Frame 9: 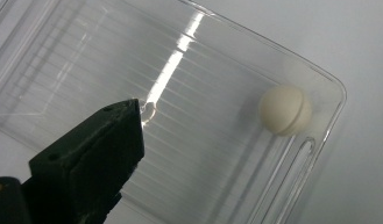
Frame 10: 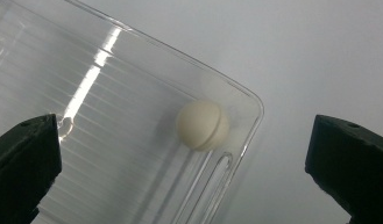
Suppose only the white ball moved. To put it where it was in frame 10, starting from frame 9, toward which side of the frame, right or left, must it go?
left
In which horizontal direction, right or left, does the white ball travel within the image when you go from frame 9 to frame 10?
left
